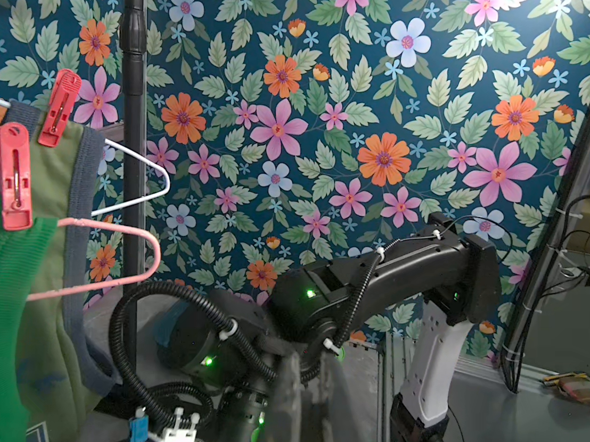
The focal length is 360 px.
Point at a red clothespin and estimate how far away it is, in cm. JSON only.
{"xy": [68, 81], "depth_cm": 26.7}
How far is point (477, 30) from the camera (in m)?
0.707
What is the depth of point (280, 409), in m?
0.073
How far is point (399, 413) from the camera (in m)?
0.610
